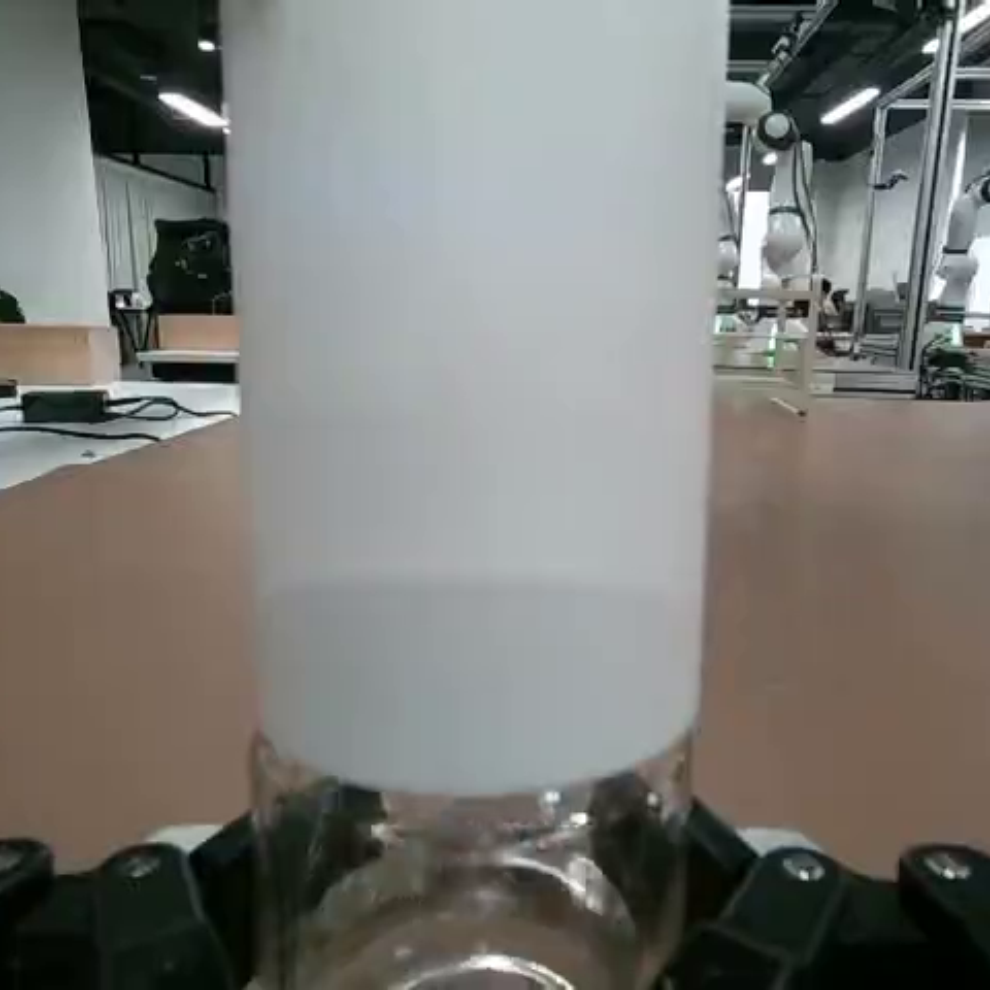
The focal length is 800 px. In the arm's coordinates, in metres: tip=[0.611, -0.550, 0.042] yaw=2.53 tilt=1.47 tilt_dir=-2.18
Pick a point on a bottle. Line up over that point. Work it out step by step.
Bottle: pixel (479, 469)
Going straight down, the gripper lands at: (498, 953)
Offset right in the image ≈ 0.002 m
Offset up in the image ≈ -0.060 m, ignoring height (the point only appears above the landing spot because of the viewpoint)
Image right, in the arm's axes = (cos(yaw), sin(yaw)) = (cos(2.53), sin(2.53)) = (-0.819, 0.574)
Image up, in the arm's axes = (-sin(yaw), cos(yaw)) = (-0.574, -0.819)
Move = offset right × image right + offset up × image up = 0.002 × (-0.819, 0.574) + (-0.060) × (-0.574, -0.819) = (0.033, 0.050) m
New position = tip + move = (0.611, -0.550) + (0.033, 0.050) = (0.644, -0.500) m
Distance to move = √(0.033² + 0.050²) = 0.060 m
Lined up before moving (within 0.02 m)? 0.060 ≥ 0.02, so no
